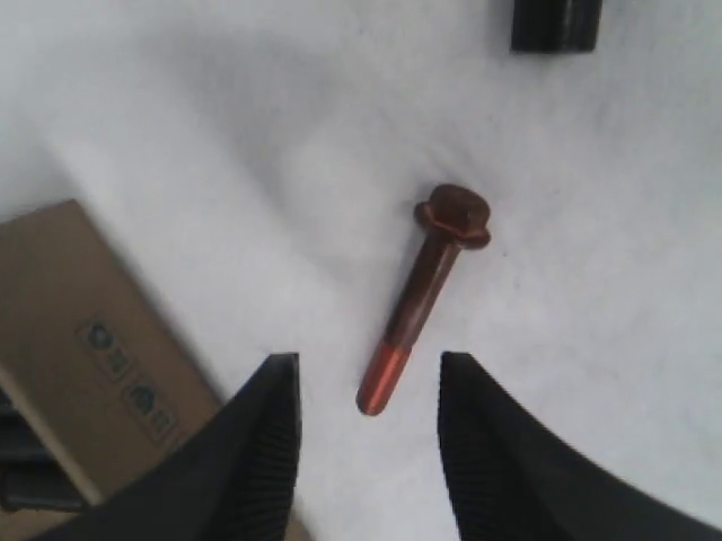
From this vantage point, how far off is the copper-coloured bolt near [434, 287]?
A. 154 millimeters
B. 86 millimeters
C. 276 millimeters
A
From this vantage point, how far off is the short black sleeve near [555, 23]?
A. 128 millimeters
B. 82 millimeters
A
How far back from the lens is pixel [229, 360]?
A. 281 millimeters
B. 130 millimeters
C. 88 millimeters
D. 191 millimeters
D
Of pixel [279, 370] and pixel [449, 209], which has the smaller depth?
A. pixel [449, 209]
B. pixel [279, 370]
B
From where the camera sits, does pixel [527, 416] lie nearer than pixel [210, 162]?
A. Yes
B. No
A
I want to know how far the copper-coloured bolt near [434, 287] is from pixel [144, 92].
A. 104 millimeters
B. 53 millimeters
A
